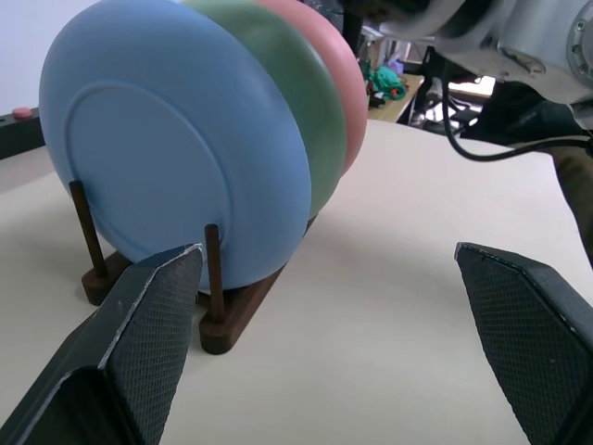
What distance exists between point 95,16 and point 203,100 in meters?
0.07

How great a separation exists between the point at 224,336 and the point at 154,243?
0.08m

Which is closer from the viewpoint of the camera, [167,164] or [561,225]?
[167,164]

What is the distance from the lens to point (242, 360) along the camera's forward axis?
0.24 m

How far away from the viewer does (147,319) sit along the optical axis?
6.8 cm

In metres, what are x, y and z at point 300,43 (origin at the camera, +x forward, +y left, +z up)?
(0.228, -0.002, 0.113)

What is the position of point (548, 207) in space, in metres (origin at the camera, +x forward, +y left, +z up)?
(0.471, -0.324, 0.024)

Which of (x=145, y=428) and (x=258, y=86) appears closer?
(x=145, y=428)

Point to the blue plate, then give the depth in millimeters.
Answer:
[175, 148], 187 millimeters

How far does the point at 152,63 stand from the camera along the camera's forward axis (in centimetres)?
17.0

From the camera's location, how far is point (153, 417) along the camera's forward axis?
0.222ft

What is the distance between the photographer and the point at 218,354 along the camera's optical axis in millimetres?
244

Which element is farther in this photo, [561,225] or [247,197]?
[561,225]

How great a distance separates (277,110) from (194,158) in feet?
0.16

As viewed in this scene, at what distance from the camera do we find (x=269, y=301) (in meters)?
0.29

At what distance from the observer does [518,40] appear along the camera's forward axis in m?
0.20

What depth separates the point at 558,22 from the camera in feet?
0.64

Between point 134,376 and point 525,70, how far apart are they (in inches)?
9.89
